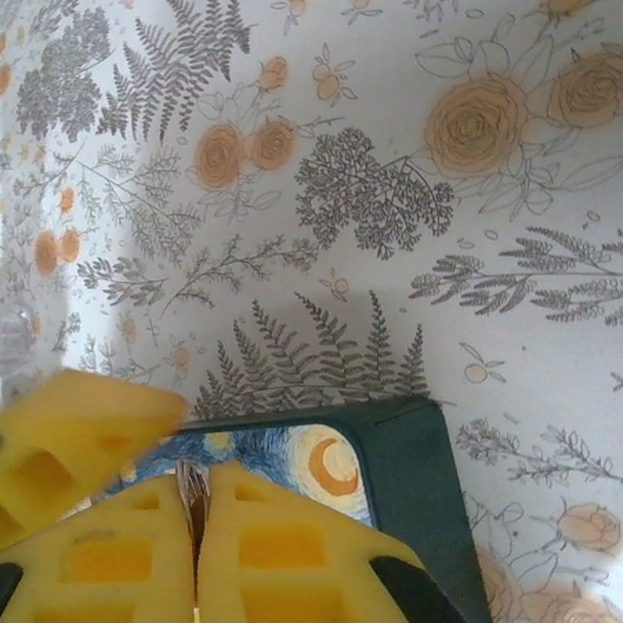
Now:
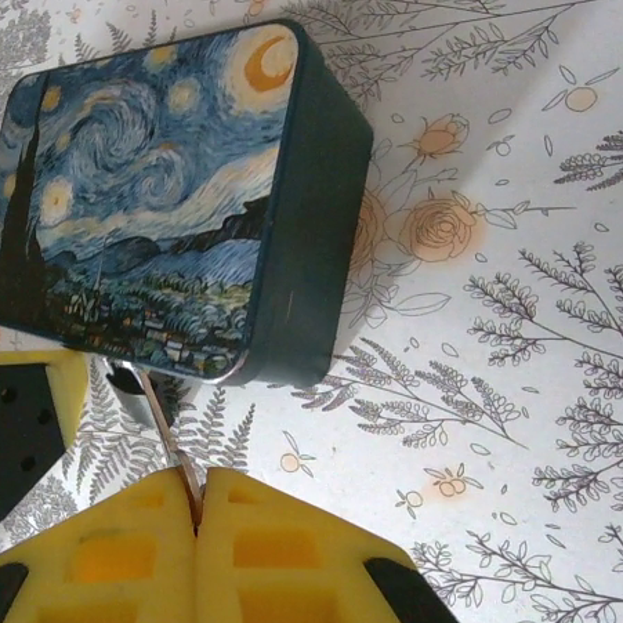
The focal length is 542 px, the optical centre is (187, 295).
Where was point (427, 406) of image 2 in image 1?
out of view
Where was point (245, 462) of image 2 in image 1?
[425, 384]
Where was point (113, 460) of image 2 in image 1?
hidden
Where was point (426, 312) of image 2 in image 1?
[600, 181]
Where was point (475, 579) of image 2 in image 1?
out of view
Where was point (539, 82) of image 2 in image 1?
out of view
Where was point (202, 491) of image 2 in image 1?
on the gripper
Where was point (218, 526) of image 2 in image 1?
on the gripper
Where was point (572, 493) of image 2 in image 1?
out of view
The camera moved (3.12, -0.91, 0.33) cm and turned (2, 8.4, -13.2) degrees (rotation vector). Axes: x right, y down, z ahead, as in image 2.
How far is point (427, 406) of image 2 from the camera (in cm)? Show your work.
Match in image 1: out of view, so can't triangulate
Depth by eye ≈ 20.6 cm
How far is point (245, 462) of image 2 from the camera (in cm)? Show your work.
Match in image 1: (425, 384)
Lens distortion: small
Without the rotation = (425, 384) rotated by (-2, -8.4, 13.2) degrees = (310, 440)
Shift in x = 310 - 245 = 65 px
Pixels from centre = 310 - 187 = 123 px
Depth = (focal length · move right - pixels from centre · move ahead) / shift = (542 · 3.12 - 123 · 0.33) / 65 = (1691.04 - 40.59) / 65 = 1650.45 / 65 = 25.4 cm
